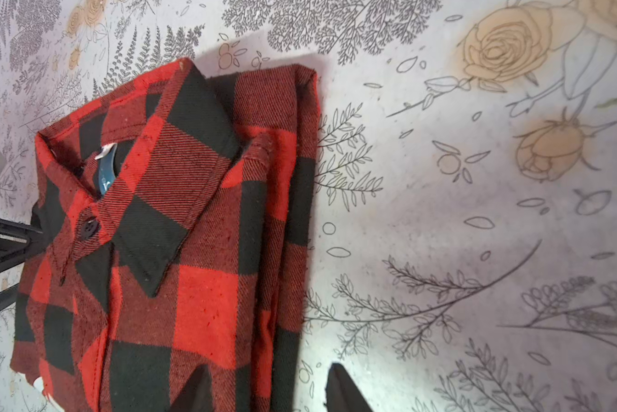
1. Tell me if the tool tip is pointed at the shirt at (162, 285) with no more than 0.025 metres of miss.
no
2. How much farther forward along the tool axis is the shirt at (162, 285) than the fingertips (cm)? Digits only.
6
